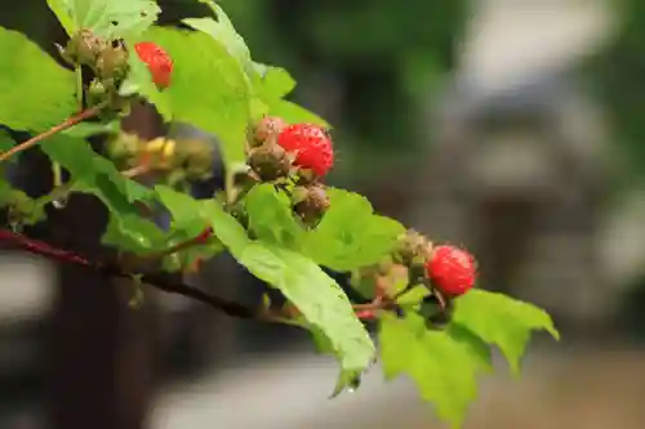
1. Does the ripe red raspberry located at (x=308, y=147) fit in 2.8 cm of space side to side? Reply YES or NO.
YES
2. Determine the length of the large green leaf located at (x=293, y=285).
6.9 cm
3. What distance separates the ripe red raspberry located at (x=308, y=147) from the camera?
45.6 cm
